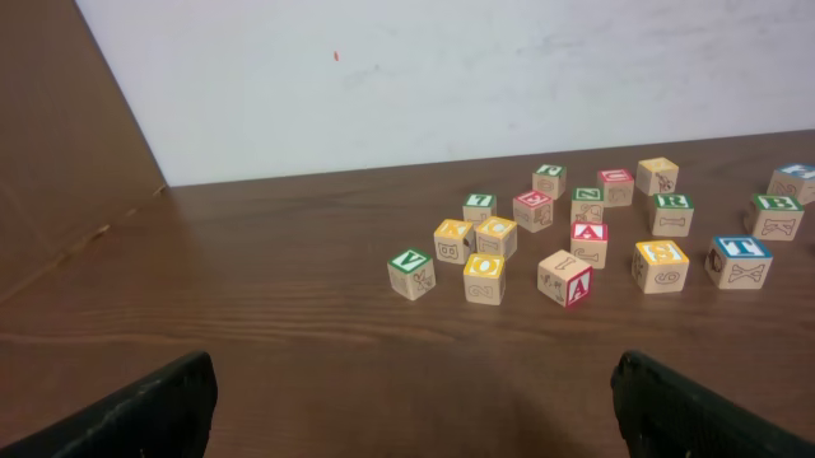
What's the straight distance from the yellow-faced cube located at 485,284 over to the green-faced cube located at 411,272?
Between the yellow-faced cube located at 485,284 and the green-faced cube located at 411,272, the distance is 62 millimeters.
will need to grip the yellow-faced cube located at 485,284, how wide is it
The width of the yellow-faced cube located at 485,284 is 33 millimeters.
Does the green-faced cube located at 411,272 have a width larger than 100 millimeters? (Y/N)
N
